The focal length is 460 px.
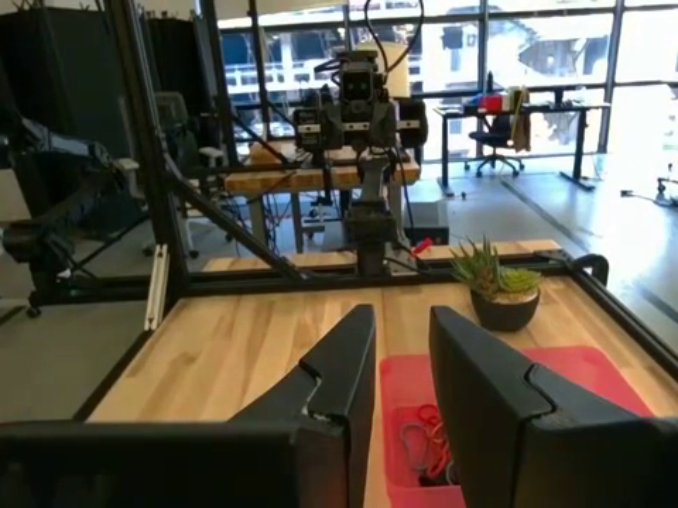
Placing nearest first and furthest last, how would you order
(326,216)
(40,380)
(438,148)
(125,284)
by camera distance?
(125,284)
(40,380)
(326,216)
(438,148)

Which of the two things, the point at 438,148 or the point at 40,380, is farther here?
the point at 438,148

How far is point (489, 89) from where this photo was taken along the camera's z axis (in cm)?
438.6

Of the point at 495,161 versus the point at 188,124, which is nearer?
the point at 188,124

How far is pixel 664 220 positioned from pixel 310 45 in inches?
132.05

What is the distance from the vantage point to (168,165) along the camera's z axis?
0.780 meters

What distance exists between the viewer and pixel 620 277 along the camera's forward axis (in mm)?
2475

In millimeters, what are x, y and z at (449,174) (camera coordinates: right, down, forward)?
(1128, -811, 4611)

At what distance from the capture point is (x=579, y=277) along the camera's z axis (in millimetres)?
794

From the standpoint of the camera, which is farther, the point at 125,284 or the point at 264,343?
the point at 125,284

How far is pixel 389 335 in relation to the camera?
27.28 inches

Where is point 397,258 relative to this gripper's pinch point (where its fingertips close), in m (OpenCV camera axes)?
(0.095, -0.009, 0.768)

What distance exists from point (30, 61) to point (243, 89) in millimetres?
1758

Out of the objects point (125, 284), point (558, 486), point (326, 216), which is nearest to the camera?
point (558, 486)

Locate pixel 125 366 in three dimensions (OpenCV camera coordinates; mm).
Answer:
(-302, 159, 671)

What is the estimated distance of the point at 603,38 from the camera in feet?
13.701

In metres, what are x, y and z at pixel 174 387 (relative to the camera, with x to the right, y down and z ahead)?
(-0.215, 0.175, 0.619)

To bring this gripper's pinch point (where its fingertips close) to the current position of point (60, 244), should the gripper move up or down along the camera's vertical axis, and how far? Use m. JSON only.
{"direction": "up", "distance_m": 0.034}

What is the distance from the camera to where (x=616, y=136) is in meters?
4.420

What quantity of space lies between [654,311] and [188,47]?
3.574 m

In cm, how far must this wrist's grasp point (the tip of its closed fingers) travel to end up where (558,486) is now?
5.7

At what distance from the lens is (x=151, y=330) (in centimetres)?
75.8

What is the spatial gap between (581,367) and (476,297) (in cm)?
19.3

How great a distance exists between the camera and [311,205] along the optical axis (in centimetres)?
273.3

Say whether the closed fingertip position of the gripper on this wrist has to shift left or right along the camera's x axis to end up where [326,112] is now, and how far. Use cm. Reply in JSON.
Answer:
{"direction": "left", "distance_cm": 3.3}

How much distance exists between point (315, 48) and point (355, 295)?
404.3 centimetres

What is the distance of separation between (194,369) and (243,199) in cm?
130.9
